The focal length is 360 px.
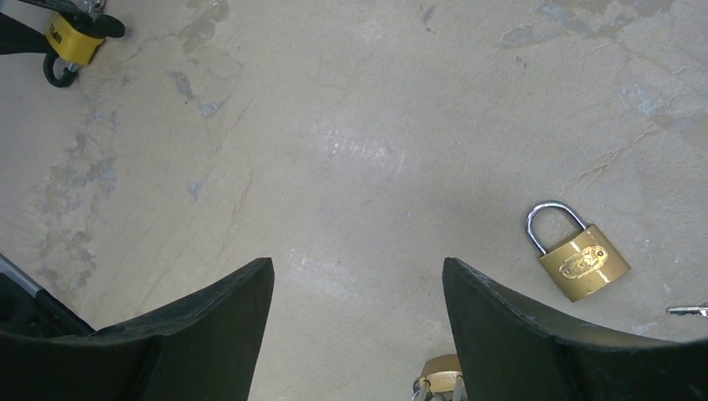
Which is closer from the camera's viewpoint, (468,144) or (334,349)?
(468,144)

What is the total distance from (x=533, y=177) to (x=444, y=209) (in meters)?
0.058

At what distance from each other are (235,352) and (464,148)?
188 millimetres

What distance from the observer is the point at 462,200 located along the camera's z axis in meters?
0.239

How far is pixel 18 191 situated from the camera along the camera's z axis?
398mm

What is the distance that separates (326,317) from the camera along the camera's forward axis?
10.73 inches

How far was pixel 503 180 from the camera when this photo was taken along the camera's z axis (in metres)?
0.230

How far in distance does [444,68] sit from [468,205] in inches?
3.67

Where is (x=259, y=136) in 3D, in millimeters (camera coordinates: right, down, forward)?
(-82, -56, 292)

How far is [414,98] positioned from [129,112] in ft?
0.893

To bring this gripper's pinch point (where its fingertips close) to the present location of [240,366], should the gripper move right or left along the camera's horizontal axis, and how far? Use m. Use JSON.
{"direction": "left", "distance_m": 0.034}

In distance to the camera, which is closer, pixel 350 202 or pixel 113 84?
pixel 350 202

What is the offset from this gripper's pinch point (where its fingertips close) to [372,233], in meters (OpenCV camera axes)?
(0.011, -0.006, 0.112)

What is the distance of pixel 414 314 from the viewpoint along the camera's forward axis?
250 millimetres

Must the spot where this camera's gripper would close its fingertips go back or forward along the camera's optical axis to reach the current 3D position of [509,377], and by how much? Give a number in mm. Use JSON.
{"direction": "back", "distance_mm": 65}

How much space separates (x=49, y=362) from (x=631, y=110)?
10.41 inches

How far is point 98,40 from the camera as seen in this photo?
0.341m

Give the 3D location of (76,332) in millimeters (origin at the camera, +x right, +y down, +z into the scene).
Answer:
(-283, 127, 356)

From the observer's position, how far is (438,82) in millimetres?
244

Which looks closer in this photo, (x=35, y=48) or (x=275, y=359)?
(x=275, y=359)

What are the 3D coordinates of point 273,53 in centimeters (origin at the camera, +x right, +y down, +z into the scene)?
(-6.9, -12.0, 28.7)

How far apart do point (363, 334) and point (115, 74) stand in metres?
0.336

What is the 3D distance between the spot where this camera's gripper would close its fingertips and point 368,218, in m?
0.114

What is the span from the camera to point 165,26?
0.325m

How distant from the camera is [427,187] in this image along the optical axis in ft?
0.809

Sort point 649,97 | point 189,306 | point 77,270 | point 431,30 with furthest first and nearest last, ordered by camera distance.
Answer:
point 77,270 > point 431,30 > point 649,97 > point 189,306

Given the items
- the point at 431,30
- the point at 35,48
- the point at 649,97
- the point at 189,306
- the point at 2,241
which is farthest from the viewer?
the point at 2,241
